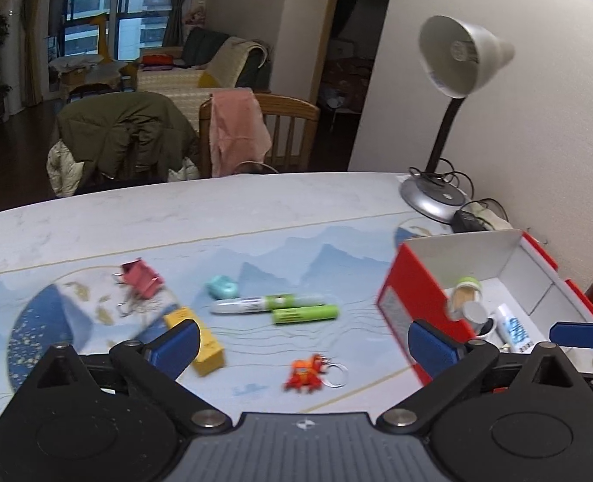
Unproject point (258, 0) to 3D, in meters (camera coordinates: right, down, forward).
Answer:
(-0.295, -1.801, 1.944)

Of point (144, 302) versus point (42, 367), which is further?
point (144, 302)

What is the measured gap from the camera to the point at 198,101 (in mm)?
1709

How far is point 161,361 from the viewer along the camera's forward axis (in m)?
0.100

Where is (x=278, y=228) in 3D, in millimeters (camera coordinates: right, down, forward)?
(-29, -21, 534)

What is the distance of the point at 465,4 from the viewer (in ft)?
2.196

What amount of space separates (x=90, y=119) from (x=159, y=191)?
0.725 m

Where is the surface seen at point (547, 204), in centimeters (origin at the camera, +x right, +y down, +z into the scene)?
(61.1, -9.3, 61.7)

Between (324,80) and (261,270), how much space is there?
142.43 inches

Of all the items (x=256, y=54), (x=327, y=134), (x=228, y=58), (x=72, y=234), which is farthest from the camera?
(x=327, y=134)

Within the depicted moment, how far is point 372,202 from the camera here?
0.656 meters

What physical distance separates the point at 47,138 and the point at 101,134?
2.252 m

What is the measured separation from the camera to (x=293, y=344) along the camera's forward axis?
1.194 ft

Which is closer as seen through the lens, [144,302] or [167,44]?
[144,302]

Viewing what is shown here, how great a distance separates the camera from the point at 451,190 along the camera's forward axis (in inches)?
27.65

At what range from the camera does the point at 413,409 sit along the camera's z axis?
0.060m

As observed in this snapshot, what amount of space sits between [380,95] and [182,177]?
0.806m

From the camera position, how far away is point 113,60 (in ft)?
11.151

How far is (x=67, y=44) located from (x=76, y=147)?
157.24 inches

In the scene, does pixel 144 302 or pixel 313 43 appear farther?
pixel 313 43

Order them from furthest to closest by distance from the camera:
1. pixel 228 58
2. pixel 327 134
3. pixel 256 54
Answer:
pixel 327 134 > pixel 228 58 > pixel 256 54

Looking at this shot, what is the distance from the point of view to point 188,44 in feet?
11.374

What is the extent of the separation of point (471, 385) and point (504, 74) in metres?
0.900
